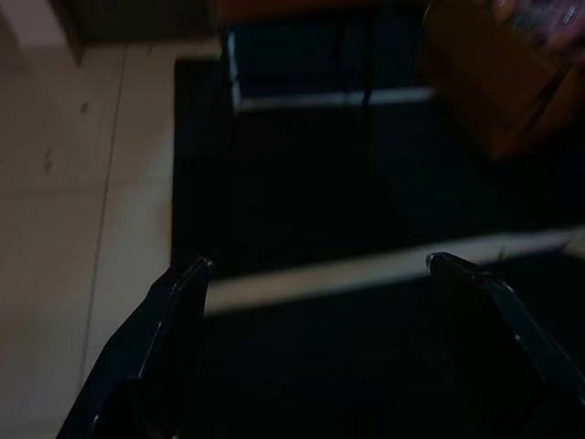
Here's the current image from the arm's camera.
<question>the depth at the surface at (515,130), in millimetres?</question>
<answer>Around 900 mm</answer>
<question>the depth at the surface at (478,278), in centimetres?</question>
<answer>Around 9 cm</answer>
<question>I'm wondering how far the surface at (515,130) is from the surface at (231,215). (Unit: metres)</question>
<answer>Around 0.72 m</answer>
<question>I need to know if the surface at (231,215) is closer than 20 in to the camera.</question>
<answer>Nope</answer>
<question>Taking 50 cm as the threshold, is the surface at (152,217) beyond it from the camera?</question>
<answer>Yep</answer>
